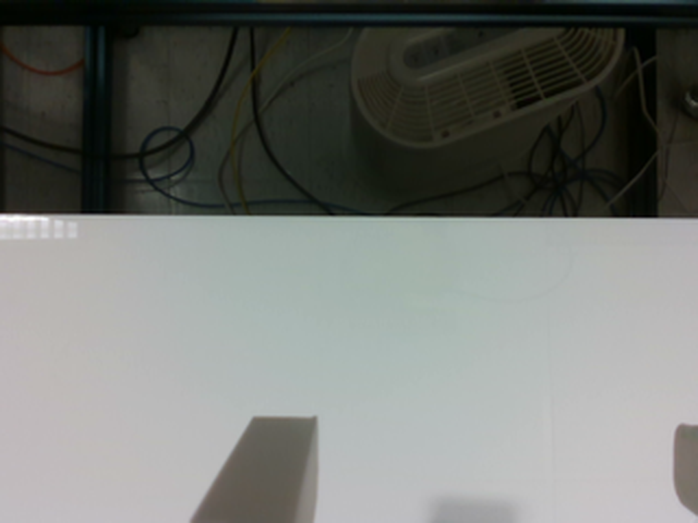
Q: Looking at this photo, what's the depth of the point at (260, 116)? Answer in a sentence.
A: The distance between the lens and the point at (260, 116) is 146.8 centimetres.
Q: Quick one: depth of the point at (651, 380)? Answer in a sentence.
A: The distance between the camera and the point at (651, 380) comes out to 44.2 centimetres.
Q: Find the distance between the point at (380, 430) and the camera. Answer in a sentence.
A: The photo places the point at (380, 430) at a depth of 44.2 centimetres.
Q: Work out whether the point at (308, 125) or the point at (179, 234) is the more distant one. Answer in a sentence.
A: From the camera's viewpoint, the farther of the point at (308, 125) and the point at (179, 234) is the point at (308, 125).
Q: At what distance from the camera does the point at (365, 164) appear? Answer in a sentence.
A: The range from the camera to the point at (365, 164) is 136.6 centimetres.
Q: Is the separation between the point at (524, 469) and the camera under 80 centimetres? True or false?
A: True
Q: distance between the point at (651, 380) and the point at (179, 234)? Reply in plain English.
A: Straight-line distance, the point at (651, 380) to the point at (179, 234): 32.6 centimetres.
Q: How far off is the point at (308, 125) from the point at (380, 430)? Answer in a sentence.
A: Between the point at (380, 430) and the point at (308, 125), the distance is 110.5 centimetres.
